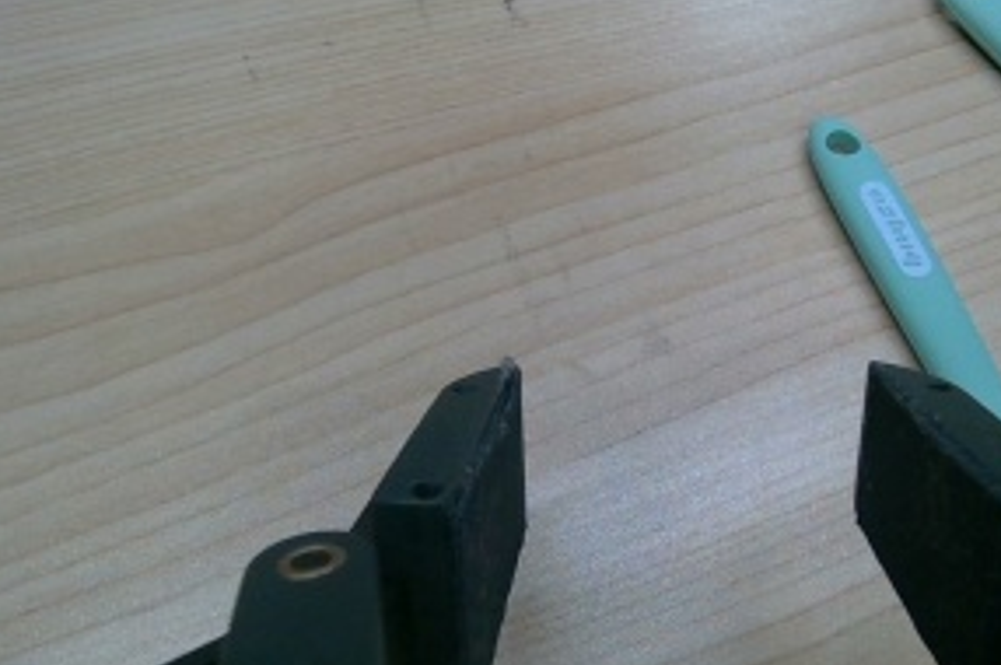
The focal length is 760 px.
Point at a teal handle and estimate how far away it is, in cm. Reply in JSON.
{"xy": [887, 232], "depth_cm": 15.4}
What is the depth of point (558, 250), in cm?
15.6
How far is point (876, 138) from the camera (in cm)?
17.4
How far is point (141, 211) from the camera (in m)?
0.155
